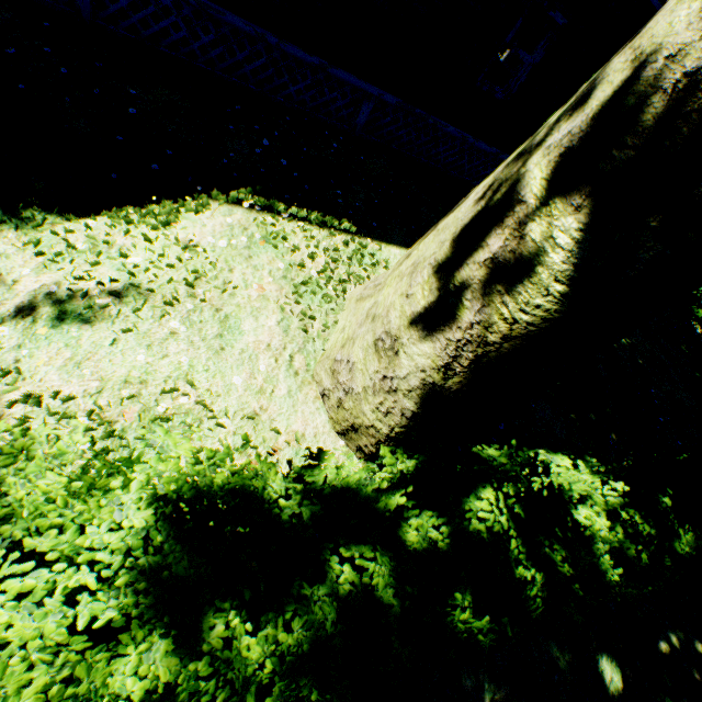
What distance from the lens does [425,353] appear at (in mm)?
3043

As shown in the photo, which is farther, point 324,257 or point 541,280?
point 324,257

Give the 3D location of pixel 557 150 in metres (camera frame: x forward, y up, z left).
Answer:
(2.46, 1.40, -1.45)

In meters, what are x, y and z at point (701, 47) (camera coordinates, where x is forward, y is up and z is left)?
(1.79, 1.55, -1.79)

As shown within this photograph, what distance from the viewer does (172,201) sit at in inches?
161

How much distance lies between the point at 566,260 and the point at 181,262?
141 inches

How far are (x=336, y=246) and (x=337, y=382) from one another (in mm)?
2389

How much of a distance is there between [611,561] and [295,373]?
3.18 m

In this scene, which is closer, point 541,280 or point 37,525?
point 37,525

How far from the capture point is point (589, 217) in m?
2.23

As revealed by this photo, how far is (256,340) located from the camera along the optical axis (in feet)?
12.3

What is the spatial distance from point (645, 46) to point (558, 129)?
560mm

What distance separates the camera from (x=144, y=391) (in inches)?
118

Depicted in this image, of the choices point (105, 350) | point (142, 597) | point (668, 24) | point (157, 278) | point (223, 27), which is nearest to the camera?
point (142, 597)

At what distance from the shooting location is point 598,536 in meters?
2.95

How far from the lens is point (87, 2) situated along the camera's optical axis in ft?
17.8

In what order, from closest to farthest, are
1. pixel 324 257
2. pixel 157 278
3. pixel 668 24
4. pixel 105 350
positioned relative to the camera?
pixel 668 24 → pixel 105 350 → pixel 157 278 → pixel 324 257

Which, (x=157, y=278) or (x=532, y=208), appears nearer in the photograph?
(x=532, y=208)

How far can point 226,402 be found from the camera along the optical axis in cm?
327

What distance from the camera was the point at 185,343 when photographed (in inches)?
132

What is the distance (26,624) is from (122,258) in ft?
10.5

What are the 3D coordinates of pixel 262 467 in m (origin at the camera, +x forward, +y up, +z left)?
(1.91, -0.64, 0.48)

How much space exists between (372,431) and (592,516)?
2.01m
